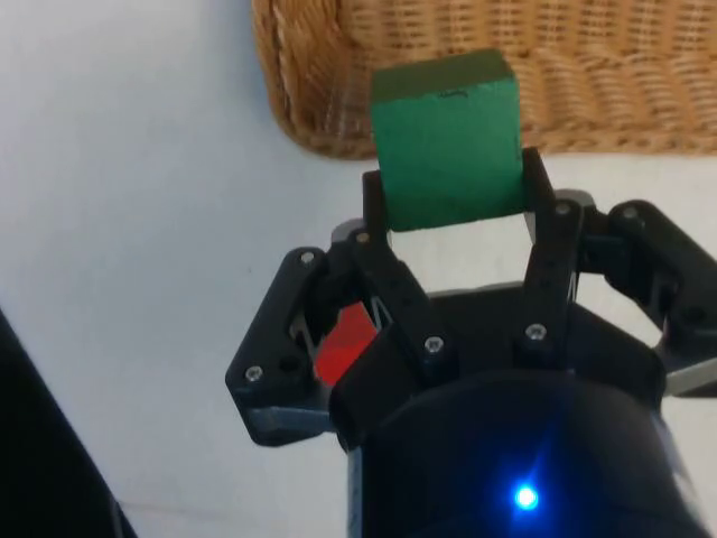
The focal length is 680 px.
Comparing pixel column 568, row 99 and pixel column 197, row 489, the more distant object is pixel column 197, row 489.
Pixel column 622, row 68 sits 14 in from the camera.
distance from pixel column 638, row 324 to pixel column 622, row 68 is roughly 8 in
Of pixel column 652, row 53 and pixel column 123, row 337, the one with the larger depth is pixel column 123, row 337.
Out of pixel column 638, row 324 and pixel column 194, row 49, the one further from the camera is pixel column 638, row 324.
